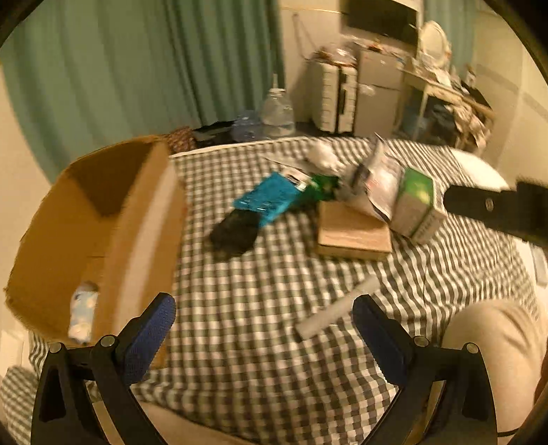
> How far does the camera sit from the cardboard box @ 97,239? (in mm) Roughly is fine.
285
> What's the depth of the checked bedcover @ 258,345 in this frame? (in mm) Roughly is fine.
201
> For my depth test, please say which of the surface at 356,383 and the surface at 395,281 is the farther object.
surface at 395,281
